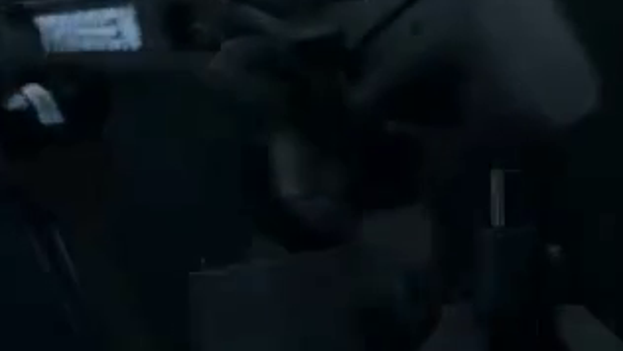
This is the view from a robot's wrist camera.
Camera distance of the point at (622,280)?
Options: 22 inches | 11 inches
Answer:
22 inches
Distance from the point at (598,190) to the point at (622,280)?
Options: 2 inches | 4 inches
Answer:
4 inches
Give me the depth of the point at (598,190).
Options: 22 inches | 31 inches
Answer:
22 inches
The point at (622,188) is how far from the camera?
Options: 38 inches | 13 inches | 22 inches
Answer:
22 inches
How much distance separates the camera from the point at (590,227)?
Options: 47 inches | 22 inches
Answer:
22 inches
